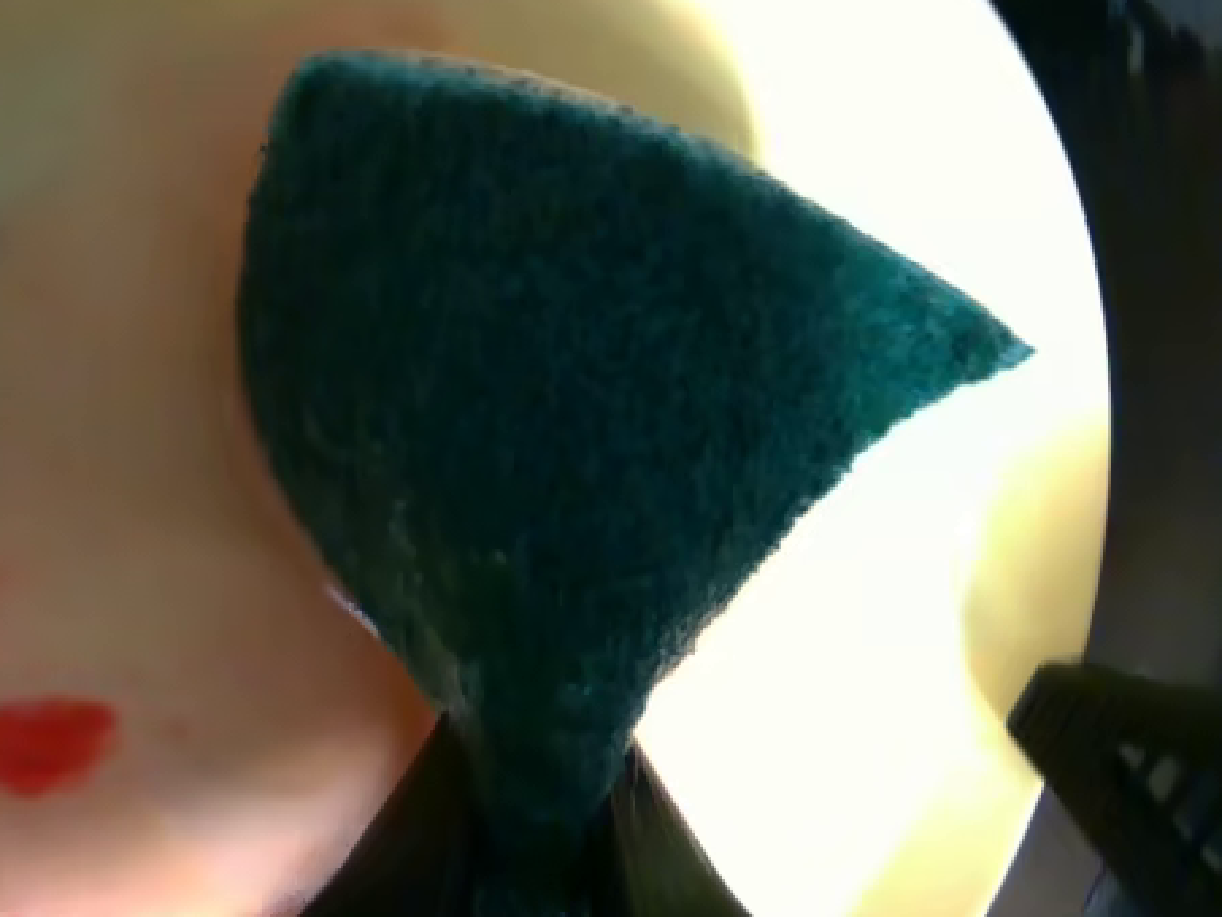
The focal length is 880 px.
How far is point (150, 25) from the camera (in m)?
0.085
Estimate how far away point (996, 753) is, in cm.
15.4
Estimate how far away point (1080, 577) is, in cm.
14.7
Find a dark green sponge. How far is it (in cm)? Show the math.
Pixel: (585, 350)
Edge pixels: (267, 142), (741, 577)
Size in the image = sqrt((741 - 267)^2 + (577 - 142)^2) = 643 px
Physical size ≈ 6.0 cm
Distance from the camera = focal length * physical size / size in the image = 880 * 6.0 / 643 = 8.2 cm
